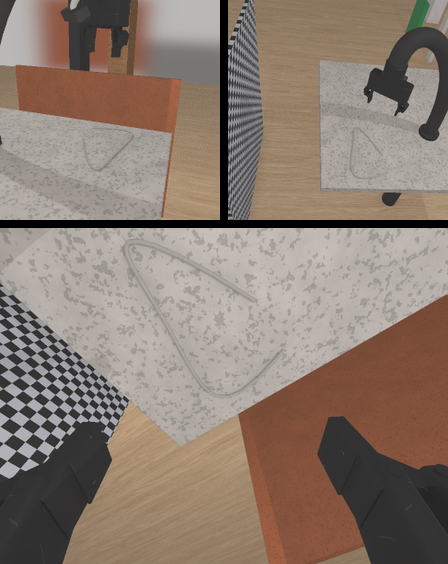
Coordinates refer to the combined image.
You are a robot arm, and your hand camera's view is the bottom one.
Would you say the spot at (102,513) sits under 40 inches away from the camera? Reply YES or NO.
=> NO.
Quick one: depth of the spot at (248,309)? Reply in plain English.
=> The range from the camera to the spot at (248,309) is 12.6 inches.
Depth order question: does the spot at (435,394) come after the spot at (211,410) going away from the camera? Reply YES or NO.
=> YES.
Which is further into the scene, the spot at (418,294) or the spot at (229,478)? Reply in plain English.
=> Depth comparison of the spot at (418,294) and the spot at (229,478): the farther is the spot at (229,478).
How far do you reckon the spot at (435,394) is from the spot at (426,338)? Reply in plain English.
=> The vector from the spot at (435,394) to the spot at (426,338) has a length of 10.0 inches.
